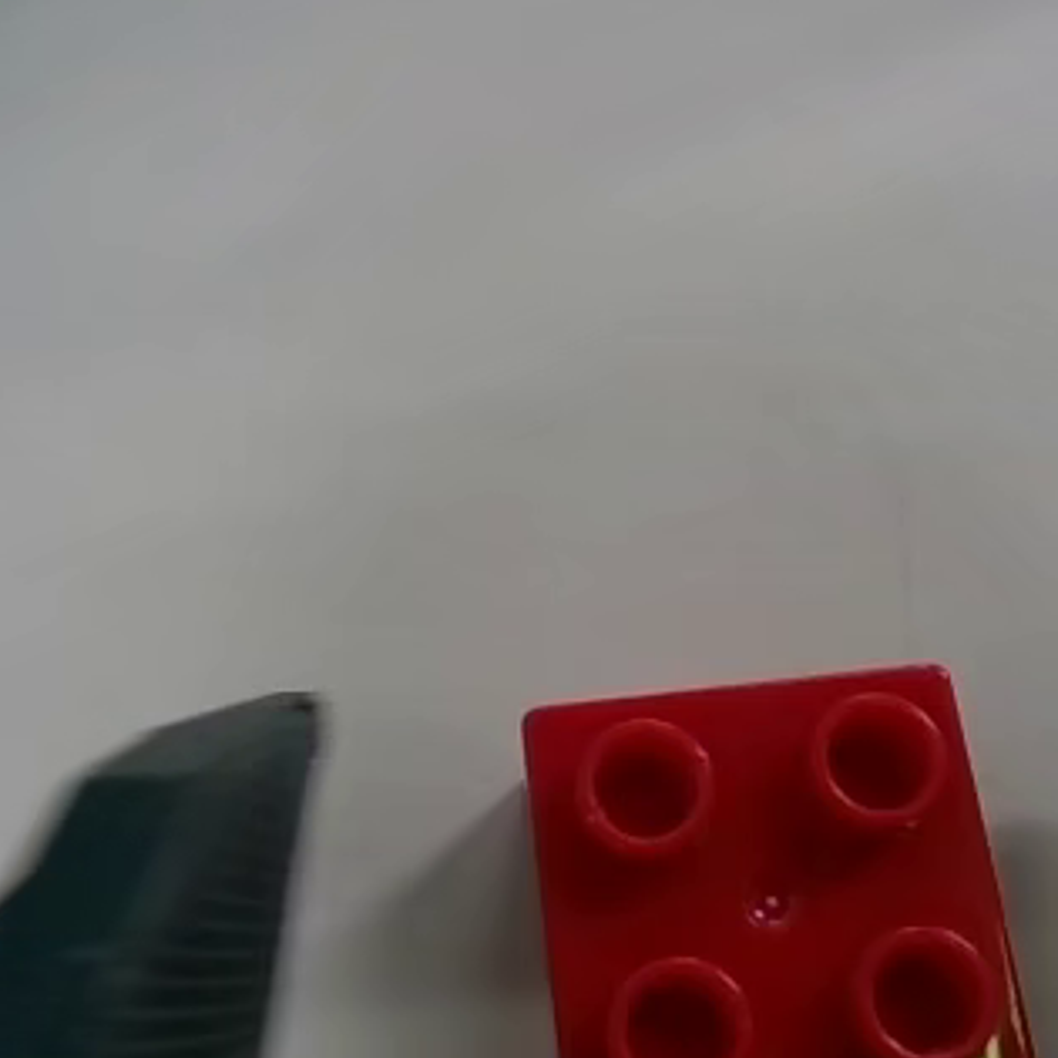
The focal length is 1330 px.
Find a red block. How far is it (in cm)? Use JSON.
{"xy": [780, 962], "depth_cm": 9.1}
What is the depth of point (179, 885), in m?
0.072
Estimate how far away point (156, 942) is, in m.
0.069
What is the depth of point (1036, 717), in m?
0.110
